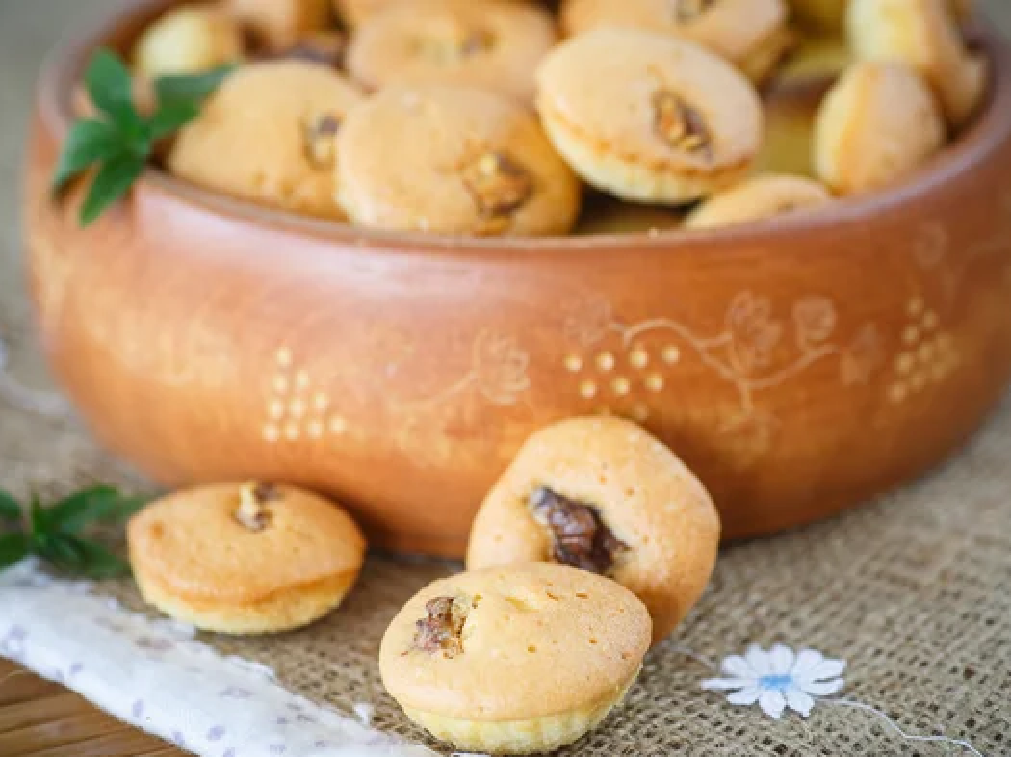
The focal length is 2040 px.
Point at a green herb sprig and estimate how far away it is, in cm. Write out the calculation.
Position in the image: (126, 130)
Opposite edges: (58, 193), (220, 68)
Size in pixels = √((220 - 58)² + (193 - 68)²) = 205 px
True size ≈ 4.9 cm
Depth = focal length · true size / size in pixels = 2040 · 4.9 / 205 = 48.8 cm
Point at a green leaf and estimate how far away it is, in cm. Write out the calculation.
Position in the image: (112, 89)
Opposite edges: (97, 51), (129, 131)
Size in pixels = √((129 - 97)² + (131 - 51)²) = 86 px
True size ≈ 2.1 cm
Depth = focal length · true size / size in pixels = 2040 · 2.1 / 86 = 49.8 cm
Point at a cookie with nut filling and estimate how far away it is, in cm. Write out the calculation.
Position in the image: (515, 655)
Opposite edges: (382, 675), (649, 638)
Size in pixels = √((649 - 382)² + (675 - 638)²) = 270 px
True size ≈ 5.4 cm
Depth = focal length · true size / size in pixels = 2040 · 5.4 / 270 = 40.8 cm
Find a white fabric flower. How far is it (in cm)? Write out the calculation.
Position in the image: (778, 678)
Opposite edges: (701, 682), (842, 678)
Size in pixels = √((842 - 701)² + (682 - 678)²) = 141 px
True size ≈ 3.0 cm
Depth = focal length · true size / size in pixels = 2040 · 3.0 / 141 = 43.4 cm
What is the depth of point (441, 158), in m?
0.474
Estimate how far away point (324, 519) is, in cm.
46.3
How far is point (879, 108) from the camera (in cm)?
49.0
